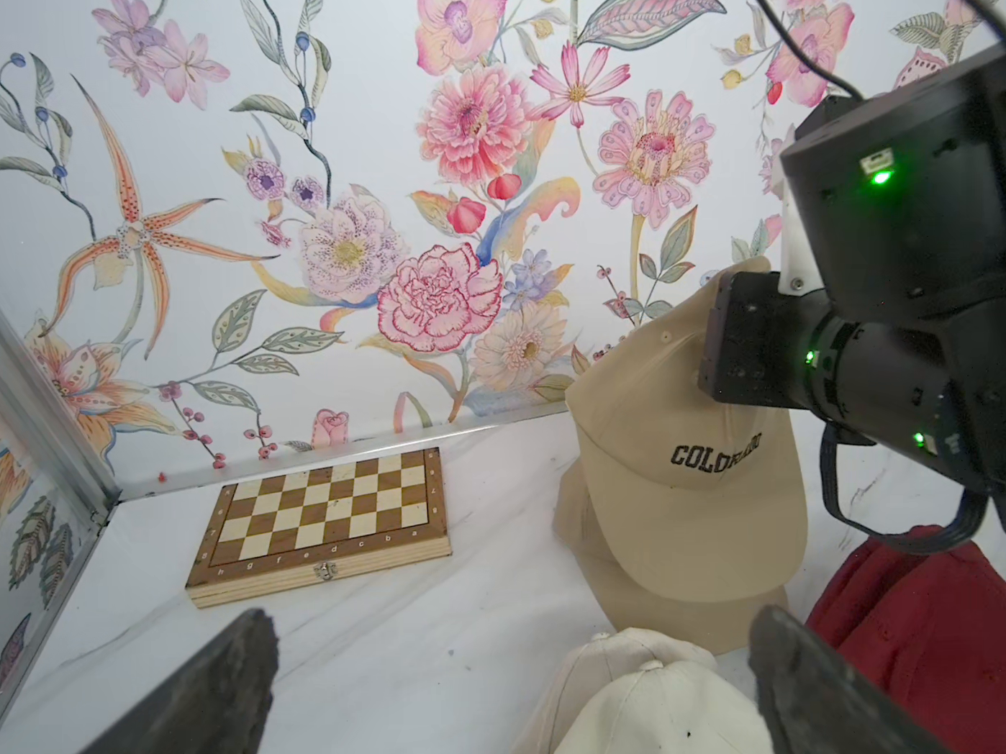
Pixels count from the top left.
### If you cut the photo in half but wanted to keep the folded wooden chessboard at pixel (324, 526), which half would you throw away, left or right?
(A) left (B) right
B

### Which way does the folded wooden chessboard at pixel (324, 526) travel if it's shoved outward, away from the photo's middle, right or left?
(A) right (B) left
B

### If the robot turned its wrist camera as little as possible so that the tan cap at pixel (676, 480) just slipped out of view, would it turn left or right?
(A) left (B) right
A

### Is there more horizontal room between the tan cap at pixel (676, 480) and the right edge of the photo than between it and the left edge?
(A) yes (B) no
B

